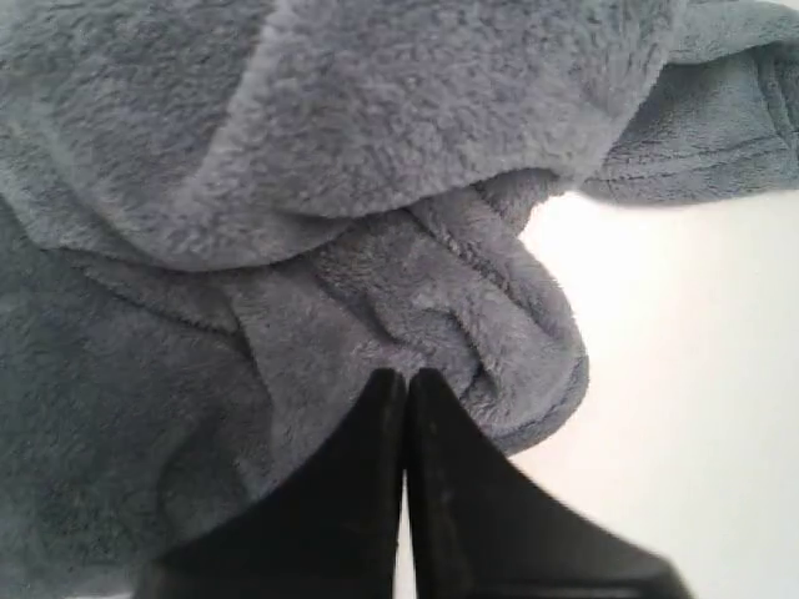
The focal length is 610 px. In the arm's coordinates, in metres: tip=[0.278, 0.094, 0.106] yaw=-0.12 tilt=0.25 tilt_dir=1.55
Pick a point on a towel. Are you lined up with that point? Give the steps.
Towel: pixel (267, 200)
Spot straight below the gripper: (404, 346)
Error right in the image: about -0.035 m
Error up in the image: about 0.047 m
Image right, in the arm's axes = (cos(yaw), sin(yaw)) = (cos(-0.12), sin(-0.12)) = (0.993, -0.120)
Image up, in the arm's axes = (-sin(yaw), cos(yaw)) = (0.120, 0.993)
Move = error right * image right + error up * image up = -0.035 * (0.993, -0.120) + 0.047 * (0.120, 0.993) = (-0.029, 0.051) m
Goal = tip + move = (0.278, 0.094) + (-0.029, 0.051) = (0.249, 0.145) m
Length of the move = sqrt((-0.029)^2 + 0.051^2) = 0.059 m
Lined up (within 0.02 m)? 0.059 >= 0.02, so no
